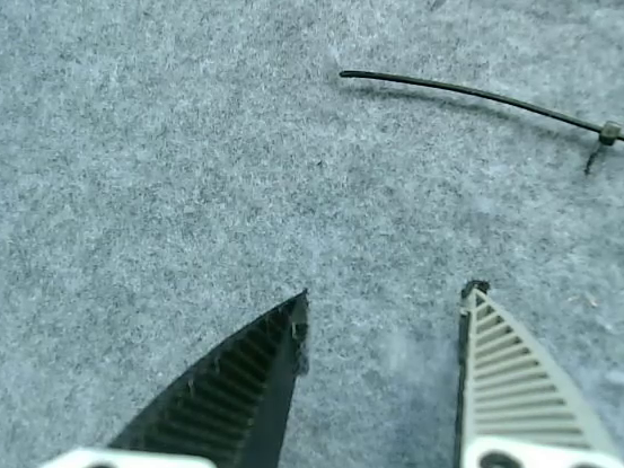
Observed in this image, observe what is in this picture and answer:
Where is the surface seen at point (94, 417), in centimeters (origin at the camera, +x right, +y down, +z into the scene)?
(-7.4, 6.3, 17.7)

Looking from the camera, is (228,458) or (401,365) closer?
(228,458)

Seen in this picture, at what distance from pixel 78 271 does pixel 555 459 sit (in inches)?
6.72

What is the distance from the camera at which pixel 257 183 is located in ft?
0.546

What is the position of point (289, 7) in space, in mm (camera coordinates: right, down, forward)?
(-8, -76, 172)

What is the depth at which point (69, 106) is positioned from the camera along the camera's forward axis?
8.09 inches

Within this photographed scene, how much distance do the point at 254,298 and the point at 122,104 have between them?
9.4 centimetres

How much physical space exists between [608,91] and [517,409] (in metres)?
0.091

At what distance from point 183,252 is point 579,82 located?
130 mm

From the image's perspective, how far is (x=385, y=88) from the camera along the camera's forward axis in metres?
0.154

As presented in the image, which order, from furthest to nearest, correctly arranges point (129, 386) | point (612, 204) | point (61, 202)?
point (61, 202)
point (129, 386)
point (612, 204)

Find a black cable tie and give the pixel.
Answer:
[475,93]

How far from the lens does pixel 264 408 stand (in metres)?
0.100

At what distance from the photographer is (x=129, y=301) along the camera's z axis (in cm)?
17.9

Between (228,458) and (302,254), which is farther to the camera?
(302,254)

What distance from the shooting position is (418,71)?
5.93 inches

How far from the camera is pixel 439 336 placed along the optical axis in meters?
0.137

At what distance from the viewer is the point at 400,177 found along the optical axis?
14.8 cm
